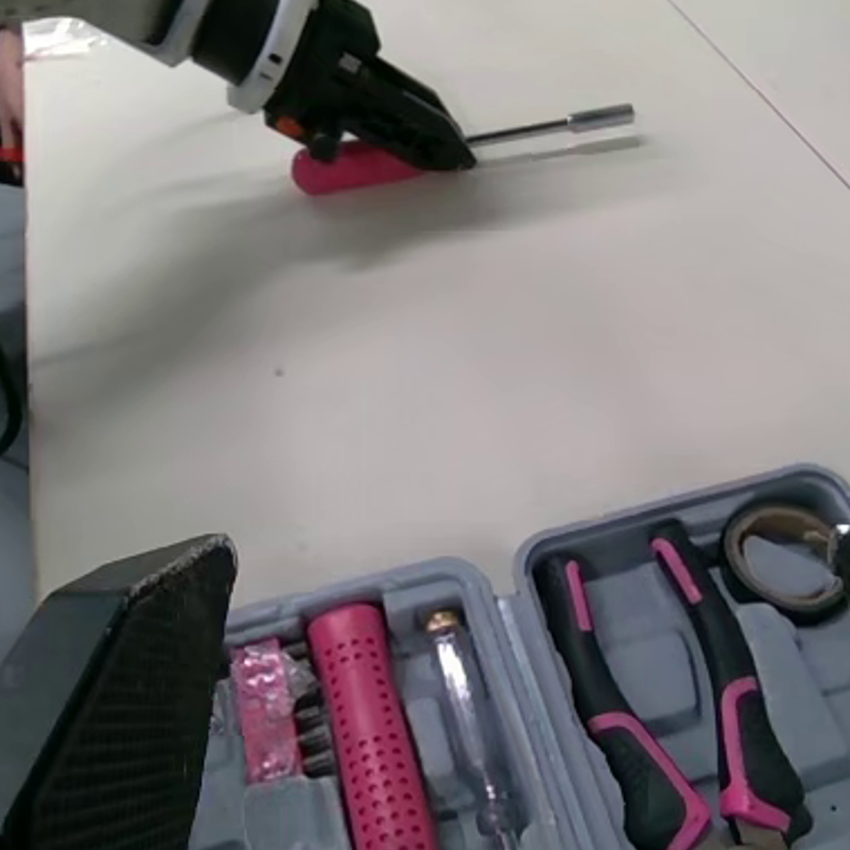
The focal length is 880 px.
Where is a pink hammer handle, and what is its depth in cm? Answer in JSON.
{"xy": [393, 826], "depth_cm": 24.3}
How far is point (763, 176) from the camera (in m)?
0.436
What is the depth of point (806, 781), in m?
0.248
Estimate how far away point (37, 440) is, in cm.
36.3
